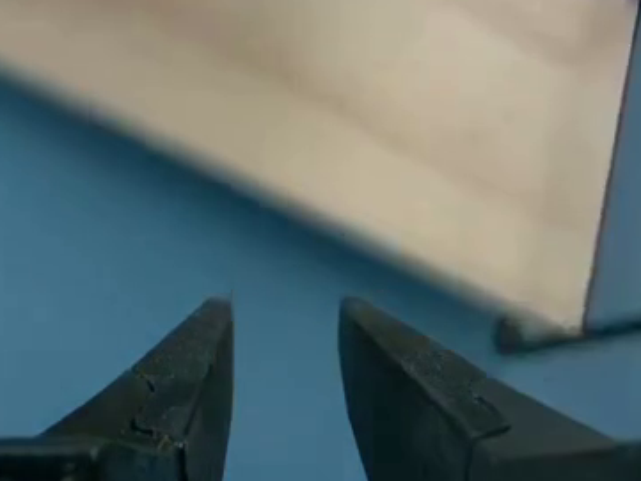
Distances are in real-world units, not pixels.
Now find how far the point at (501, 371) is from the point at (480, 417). About 22.8 cm.
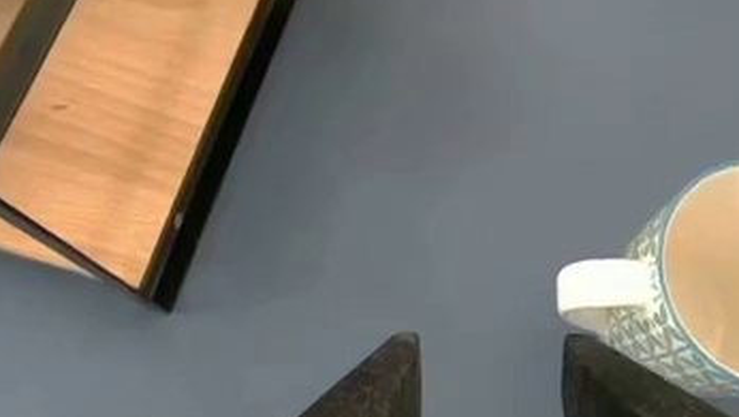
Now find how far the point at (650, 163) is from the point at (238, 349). About 23.1 cm.
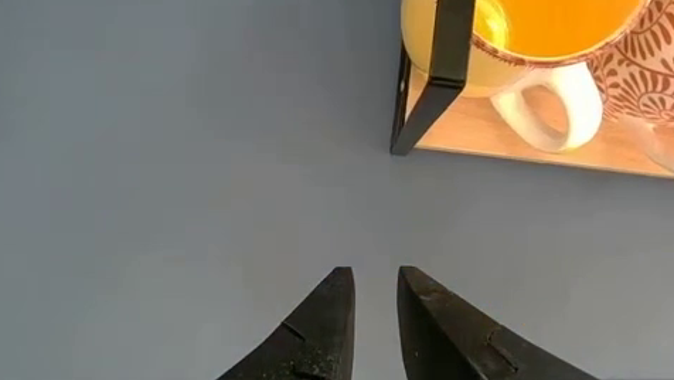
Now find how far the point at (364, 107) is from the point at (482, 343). About 25.1 cm.
